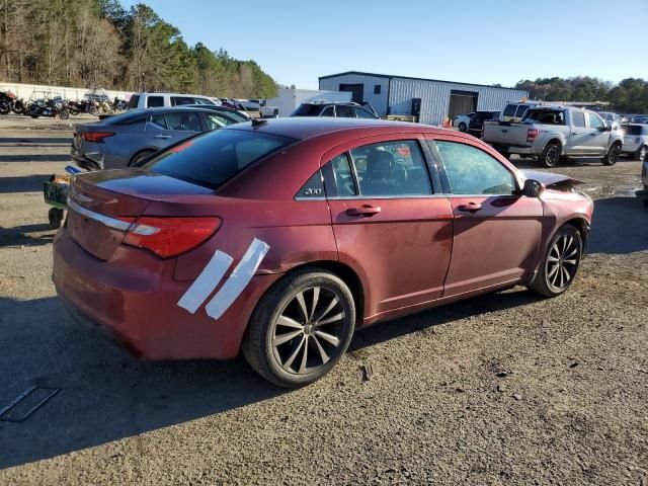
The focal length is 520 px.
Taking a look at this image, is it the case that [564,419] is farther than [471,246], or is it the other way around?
[471,246]

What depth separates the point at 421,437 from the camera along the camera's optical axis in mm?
2906

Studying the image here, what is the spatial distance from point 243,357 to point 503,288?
2.39 m

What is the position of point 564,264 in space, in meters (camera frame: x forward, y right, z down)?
(5.23, 2.42, 0.22)

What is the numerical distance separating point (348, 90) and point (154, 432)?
5271 centimetres

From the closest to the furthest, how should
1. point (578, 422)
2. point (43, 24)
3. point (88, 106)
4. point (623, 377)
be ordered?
point (578, 422), point (623, 377), point (88, 106), point (43, 24)

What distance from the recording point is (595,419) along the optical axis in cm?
318

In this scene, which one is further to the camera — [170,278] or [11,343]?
[11,343]

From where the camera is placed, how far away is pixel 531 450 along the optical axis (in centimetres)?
285

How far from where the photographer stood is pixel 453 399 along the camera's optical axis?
10.9ft

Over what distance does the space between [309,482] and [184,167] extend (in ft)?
7.18

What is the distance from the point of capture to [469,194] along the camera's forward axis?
4086 millimetres

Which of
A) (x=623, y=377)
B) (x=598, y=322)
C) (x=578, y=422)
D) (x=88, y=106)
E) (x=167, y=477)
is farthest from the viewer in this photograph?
(x=88, y=106)

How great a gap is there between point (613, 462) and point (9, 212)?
794cm

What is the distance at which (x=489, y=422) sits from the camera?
10.1 ft

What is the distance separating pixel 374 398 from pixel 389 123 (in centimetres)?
205

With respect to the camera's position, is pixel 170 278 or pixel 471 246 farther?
pixel 471 246

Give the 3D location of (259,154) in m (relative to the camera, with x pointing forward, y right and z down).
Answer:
(3.39, -0.42, -0.58)

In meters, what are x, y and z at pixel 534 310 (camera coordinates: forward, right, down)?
(4.90, 1.98, 0.63)

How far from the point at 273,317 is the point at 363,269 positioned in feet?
2.35

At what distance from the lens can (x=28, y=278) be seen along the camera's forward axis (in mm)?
4883

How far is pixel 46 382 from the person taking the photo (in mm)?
3217

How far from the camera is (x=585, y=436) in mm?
3004
